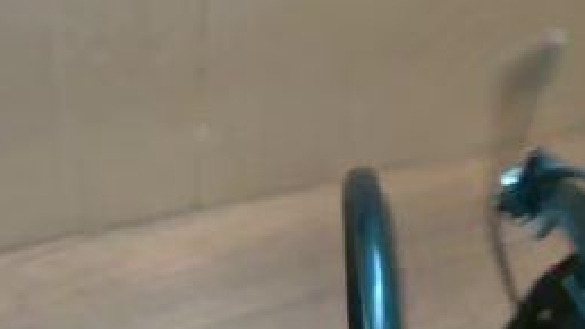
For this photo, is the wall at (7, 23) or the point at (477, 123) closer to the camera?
The wall at (7, 23)

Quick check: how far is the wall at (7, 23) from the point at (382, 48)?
38.9 centimeters

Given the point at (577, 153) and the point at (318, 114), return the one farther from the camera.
The point at (577, 153)

